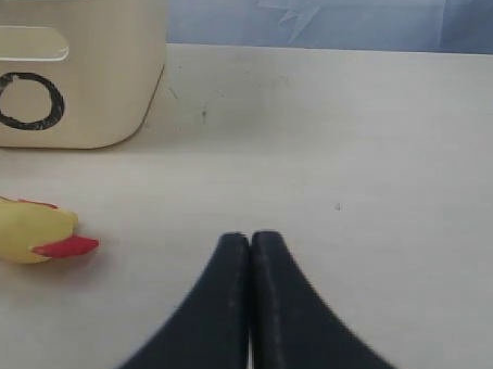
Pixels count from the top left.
Relative to the TCP, is the chicken seen at <21, 231> off to the right?
Answer: no
How far from the camera would you say the chicken seen at <21, 231> is? Roughly is fine.
Answer: 35 cm
